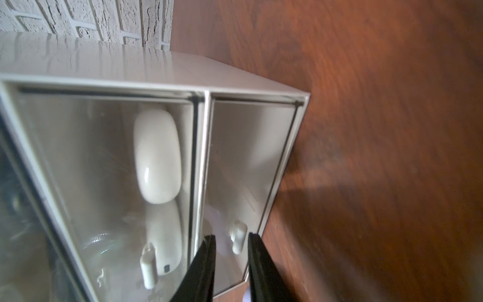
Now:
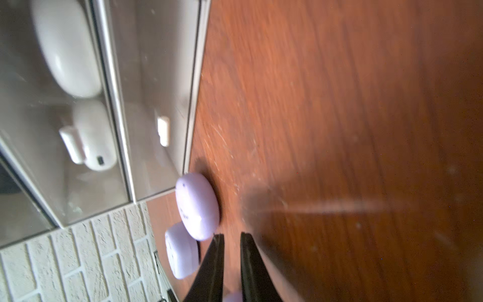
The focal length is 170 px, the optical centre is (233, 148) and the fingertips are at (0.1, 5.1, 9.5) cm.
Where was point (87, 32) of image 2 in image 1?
[178, 144]
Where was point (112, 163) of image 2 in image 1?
[176, 265]
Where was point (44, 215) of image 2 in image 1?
out of view
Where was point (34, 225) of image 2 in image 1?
out of view
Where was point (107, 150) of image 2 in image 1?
[174, 255]
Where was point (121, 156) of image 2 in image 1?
[189, 256]
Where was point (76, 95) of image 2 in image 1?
[156, 202]
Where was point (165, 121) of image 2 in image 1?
[239, 230]
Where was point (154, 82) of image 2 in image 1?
[229, 183]
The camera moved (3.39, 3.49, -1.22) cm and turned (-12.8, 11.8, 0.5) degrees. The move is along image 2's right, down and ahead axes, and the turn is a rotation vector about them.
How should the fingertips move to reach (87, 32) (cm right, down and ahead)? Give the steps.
Same point in image 1: (178, 144)
Lens distortion: small, but non-square pixels can throw off triangulation
Estimated depth ≈ 7.9 cm
Right of the camera ≈ -6.8 cm
Down from the camera ≈ -5.0 cm
Offset = (right, down, depth) - fingertips = (-6.8, -5.0, 7.9) - (0.1, 5.1, 9.5) = (-6.9, -10.1, -1.6) cm
Between the fingers? no
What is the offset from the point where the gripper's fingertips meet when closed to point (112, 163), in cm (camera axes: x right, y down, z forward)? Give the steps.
Same point in image 1: (176, 265)
Lens distortion: small
Corrected for the turn = (176, 265) rotated by (12.8, -11.8, -0.5) degrees = (144, 224)
Disparity in y = 224 - 163 = 61 px
Pixels from centre = 224 - 148 = 76 px
Depth = (focal length × move down - pixels from centre × move ahead) / disparity = (170 × 3.49 - 76 × (-1.22)) / 61 = (593.3 - (-92.72)) / 61 = 686.02 / 61 = 11.2 cm
Right of the camera = (x - centre x) × depth / focal length = (112 - 233) × 11.2 / 170 = -8.0 cm
Down from the camera = (y - centre y) × depth / focal length = (163 - 148) × 11.2 / 170 = 1.0 cm
Offset = (right, down, depth) - fingertips = (-8.0, 1.0, 11.2) - (0.1, 5.1, 9.5) = (-8.1, -4.1, 1.7) cm
Between the fingers? no
